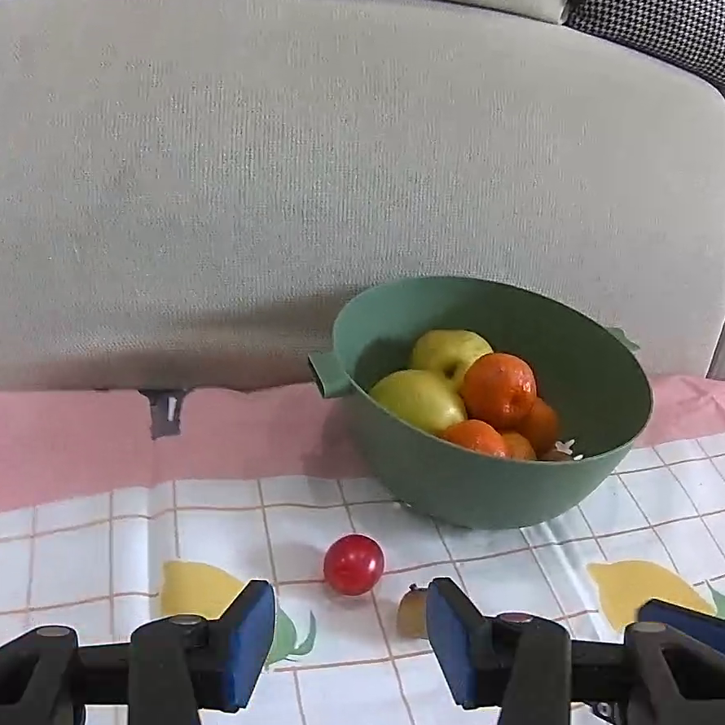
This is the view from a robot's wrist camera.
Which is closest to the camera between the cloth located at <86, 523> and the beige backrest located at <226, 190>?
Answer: the cloth
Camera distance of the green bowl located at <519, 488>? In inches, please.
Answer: ~11.5 in
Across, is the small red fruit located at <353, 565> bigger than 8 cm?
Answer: nope
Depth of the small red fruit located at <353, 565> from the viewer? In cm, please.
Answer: ~29.8 cm
